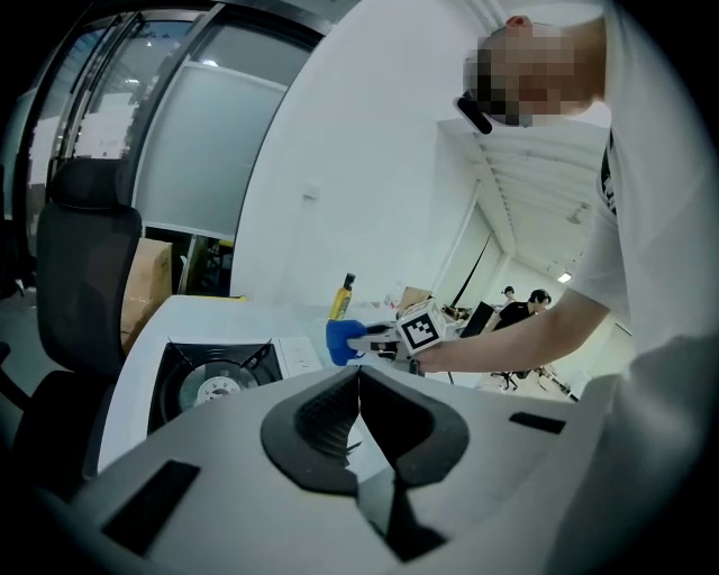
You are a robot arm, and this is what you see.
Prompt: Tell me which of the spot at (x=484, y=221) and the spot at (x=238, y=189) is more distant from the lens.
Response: the spot at (x=484, y=221)

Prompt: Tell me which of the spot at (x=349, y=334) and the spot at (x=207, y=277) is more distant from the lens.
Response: the spot at (x=207, y=277)

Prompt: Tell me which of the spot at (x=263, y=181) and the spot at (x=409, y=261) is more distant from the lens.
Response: the spot at (x=409, y=261)

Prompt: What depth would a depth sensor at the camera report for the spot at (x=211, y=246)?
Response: 149 cm

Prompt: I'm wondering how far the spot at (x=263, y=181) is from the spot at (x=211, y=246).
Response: 127 cm

